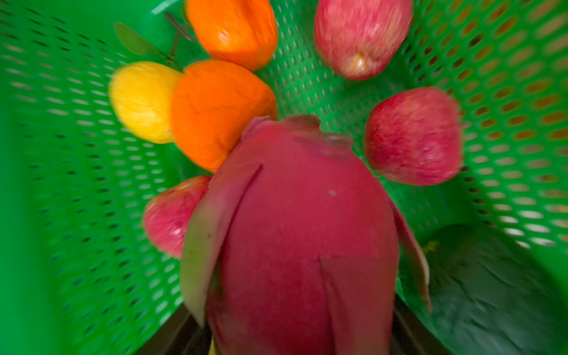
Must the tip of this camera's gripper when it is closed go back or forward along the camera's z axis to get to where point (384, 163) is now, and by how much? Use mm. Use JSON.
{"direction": "forward", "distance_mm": 24}

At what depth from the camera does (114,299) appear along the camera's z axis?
4.20 inches

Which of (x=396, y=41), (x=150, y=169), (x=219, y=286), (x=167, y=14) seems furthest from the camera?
(x=167, y=14)

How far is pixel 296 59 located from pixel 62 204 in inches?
6.80

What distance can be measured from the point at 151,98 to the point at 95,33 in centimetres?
7.7

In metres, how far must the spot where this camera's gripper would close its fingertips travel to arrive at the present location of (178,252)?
0.074

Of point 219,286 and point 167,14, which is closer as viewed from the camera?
point 219,286

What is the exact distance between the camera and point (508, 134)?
4.08 inches

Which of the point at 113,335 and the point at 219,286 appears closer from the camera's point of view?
the point at 219,286

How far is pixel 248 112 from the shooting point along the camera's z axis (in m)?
0.111

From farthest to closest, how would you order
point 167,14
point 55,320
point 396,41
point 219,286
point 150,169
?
point 167,14 > point 150,169 > point 396,41 > point 55,320 > point 219,286

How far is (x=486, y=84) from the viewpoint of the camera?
10.5 centimetres

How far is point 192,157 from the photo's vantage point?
119 mm

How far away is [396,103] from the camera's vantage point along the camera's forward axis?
0.112 meters

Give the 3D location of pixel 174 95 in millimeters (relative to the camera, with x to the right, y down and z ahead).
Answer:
(-68, -42, 115)

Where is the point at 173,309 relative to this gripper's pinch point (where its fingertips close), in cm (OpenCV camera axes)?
(-7.7, 3.4, 3.6)

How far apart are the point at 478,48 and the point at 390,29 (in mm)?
45

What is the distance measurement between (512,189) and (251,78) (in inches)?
6.25

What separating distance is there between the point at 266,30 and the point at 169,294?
17.8 cm

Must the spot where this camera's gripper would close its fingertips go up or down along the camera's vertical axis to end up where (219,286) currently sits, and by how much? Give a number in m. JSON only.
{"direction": "up", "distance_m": 0.019}

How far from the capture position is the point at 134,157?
144mm

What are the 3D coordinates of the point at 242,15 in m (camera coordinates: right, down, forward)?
(-0.030, -0.091, 0.123)

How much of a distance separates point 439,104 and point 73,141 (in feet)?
0.672

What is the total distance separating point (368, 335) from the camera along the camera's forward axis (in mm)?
53

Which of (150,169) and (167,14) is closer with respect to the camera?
(150,169)

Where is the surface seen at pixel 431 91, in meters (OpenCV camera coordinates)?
(0.076, -0.041, 0.108)

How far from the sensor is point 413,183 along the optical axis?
4.67 inches
